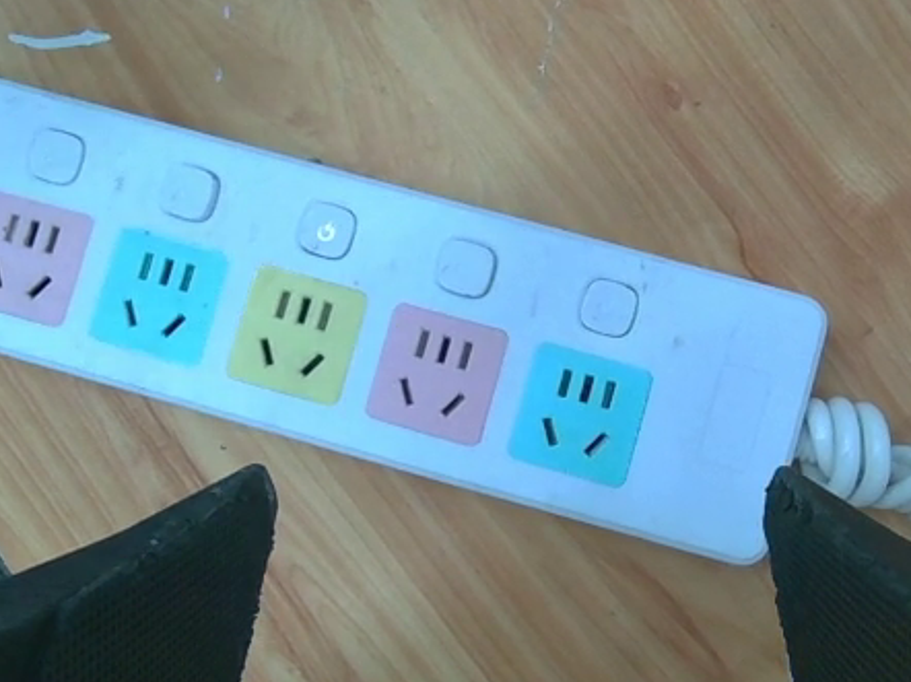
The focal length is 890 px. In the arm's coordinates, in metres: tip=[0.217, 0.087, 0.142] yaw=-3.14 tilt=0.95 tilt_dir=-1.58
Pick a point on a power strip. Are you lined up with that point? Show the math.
Power strip: pixel (563, 371)
Where the gripper would land, going straight down: (527, 471)
Gap right in the picture ~ 0.010 m
Gap up in the picture ~ 0.028 m
Picture right, in the arm's axes = (cos(yaw), sin(yaw)) = (cos(-3.14), sin(-3.14)) = (-1.000, -0.002)
Picture up, in the arm's axes = (-sin(yaw), cos(yaw)) = (0.002, -1.000)
Move = gap right * picture right + gap up * picture up = 0.010 * (-1.000, -0.002) + 0.028 * (0.002, -1.000) = (-0.010, -0.028) m
New position = tip + move = (0.217, 0.087) + (-0.010, -0.028) = (0.207, 0.059) m
Distance to move = sqrt((-0.010)**2 + (-0.028)**2) = 0.030 m
Lined up (within 0.02 m)? 0.030 >= 0.02, so no
